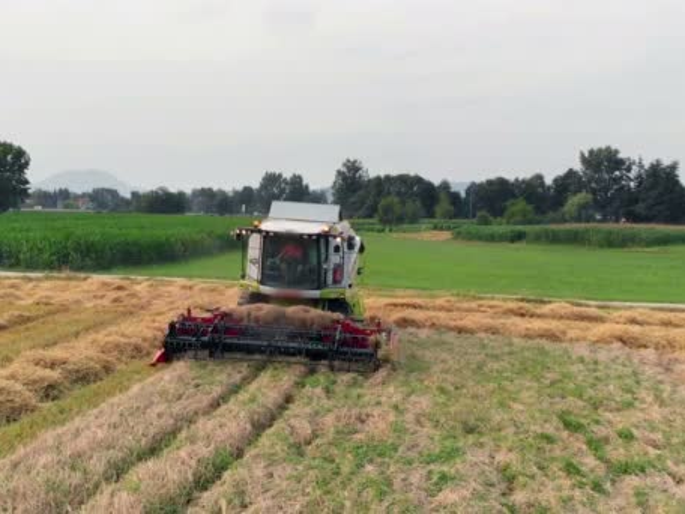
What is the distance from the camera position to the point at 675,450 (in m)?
7.91

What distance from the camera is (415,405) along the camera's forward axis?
899cm

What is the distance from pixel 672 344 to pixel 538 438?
9.21m

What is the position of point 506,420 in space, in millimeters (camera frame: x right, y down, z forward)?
(1980, 1968, 8557)

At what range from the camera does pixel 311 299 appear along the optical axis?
13.1 m

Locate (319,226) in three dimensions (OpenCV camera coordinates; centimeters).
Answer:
(-45, -59, 1345)

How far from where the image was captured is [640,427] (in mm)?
8713

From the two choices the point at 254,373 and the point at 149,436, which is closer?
the point at 149,436

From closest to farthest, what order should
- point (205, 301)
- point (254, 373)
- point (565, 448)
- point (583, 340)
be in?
point (565, 448), point (254, 373), point (583, 340), point (205, 301)

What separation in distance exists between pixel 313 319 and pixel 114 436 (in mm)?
4827

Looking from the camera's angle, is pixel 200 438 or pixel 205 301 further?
pixel 205 301

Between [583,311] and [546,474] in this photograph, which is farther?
[583,311]

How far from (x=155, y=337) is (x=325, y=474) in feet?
24.0

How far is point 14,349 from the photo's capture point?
11548 millimetres

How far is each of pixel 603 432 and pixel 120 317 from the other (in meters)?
11.0

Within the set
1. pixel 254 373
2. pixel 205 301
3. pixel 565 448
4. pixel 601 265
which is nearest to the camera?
pixel 565 448

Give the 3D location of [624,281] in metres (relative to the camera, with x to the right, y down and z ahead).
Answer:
(11.66, 1.03, 29.63)

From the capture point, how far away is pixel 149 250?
32.0 metres

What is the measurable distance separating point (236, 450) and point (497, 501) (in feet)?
8.39

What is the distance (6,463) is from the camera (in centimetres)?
618

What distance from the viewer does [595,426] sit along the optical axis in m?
8.60

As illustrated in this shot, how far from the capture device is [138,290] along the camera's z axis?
67.9 ft

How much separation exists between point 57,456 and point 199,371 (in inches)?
155
